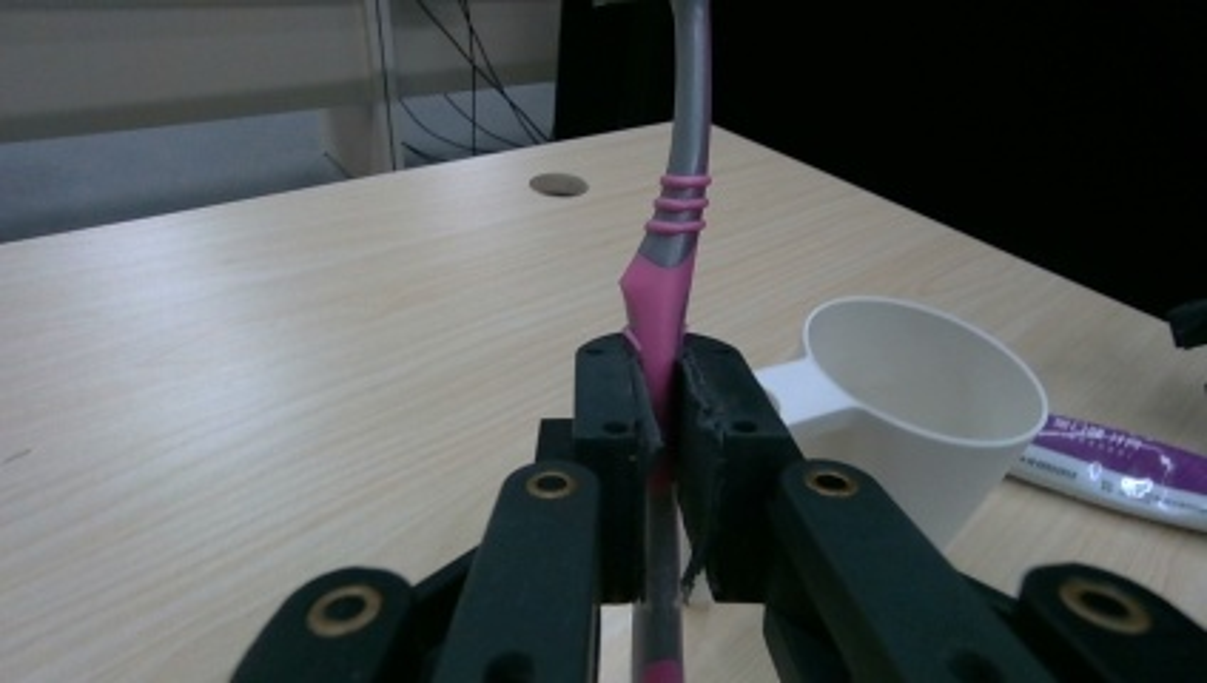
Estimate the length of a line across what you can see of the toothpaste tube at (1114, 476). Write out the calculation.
Actual size ≈ 3.5 cm
Opposite edges: (1107, 504), (1127, 433)
Size in pixels = sqrt((1127 - 1107)^2 + (504 - 433)^2) = 74 px
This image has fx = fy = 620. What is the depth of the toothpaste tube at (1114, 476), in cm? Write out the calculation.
Distance = focal length * actual size / size in pixels = 620 * 3.5 / 74 = 29.3 cm
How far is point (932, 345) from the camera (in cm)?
22.8
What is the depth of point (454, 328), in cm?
34.9
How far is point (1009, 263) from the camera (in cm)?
48.9
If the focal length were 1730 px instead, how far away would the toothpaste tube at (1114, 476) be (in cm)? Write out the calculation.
Distance = focal length * actual size / size in pixels = 1730 * 3.5 / 74 = 81.8 cm
